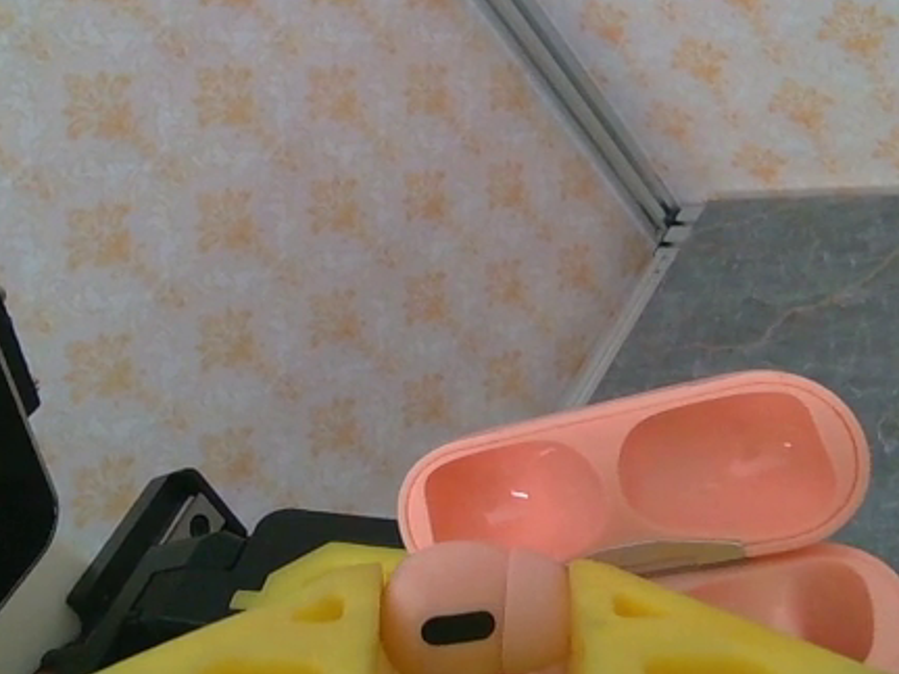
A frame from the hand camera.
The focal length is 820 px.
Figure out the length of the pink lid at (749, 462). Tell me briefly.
I'd put the pink lid at (749, 462) at 5.8 centimetres.
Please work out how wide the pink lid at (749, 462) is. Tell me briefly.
Around 1.9 centimetres across.
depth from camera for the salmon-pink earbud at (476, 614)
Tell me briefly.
About 8.4 centimetres from the camera.
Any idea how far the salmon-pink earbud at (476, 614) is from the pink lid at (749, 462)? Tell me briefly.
About 4.1 centimetres, straight-line.
